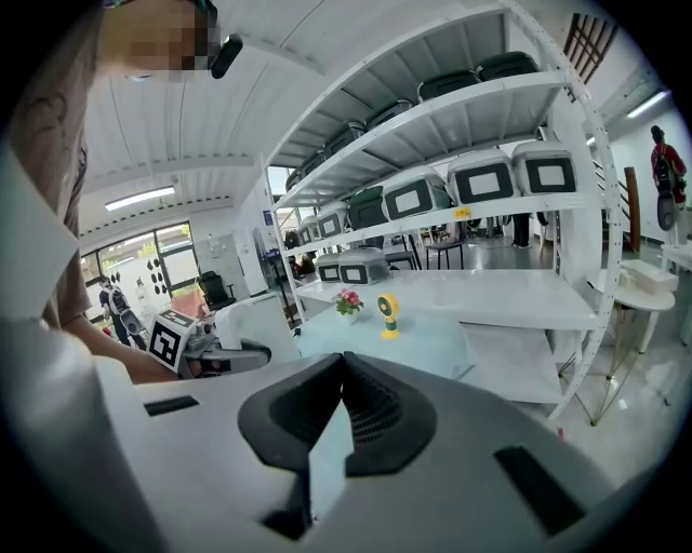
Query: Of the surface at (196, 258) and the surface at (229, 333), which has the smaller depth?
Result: the surface at (229, 333)
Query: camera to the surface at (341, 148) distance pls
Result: 830 millimeters
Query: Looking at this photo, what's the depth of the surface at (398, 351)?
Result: 456 millimeters
